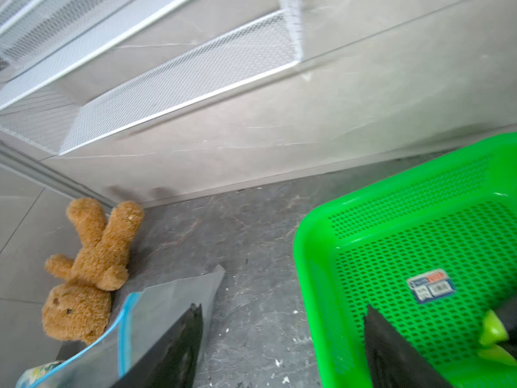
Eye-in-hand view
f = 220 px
what move in the camera's directions, left/right, up/down and forward/back, gets the sticker at 431,286 to where the eggplant at 502,322 is?
A: right by 4.8 cm, down by 1.8 cm, back by 5.7 cm
B: left by 4.8 cm, down by 1.8 cm, back by 5.7 cm
A
Does the green basket at 495,210 need to be pushed right or left to be horizontally centred in the photo?
A: left
B: right
A
With the green basket at 495,210 as the reference, is the eggplant down or up on screen?
A: up
B: down
B
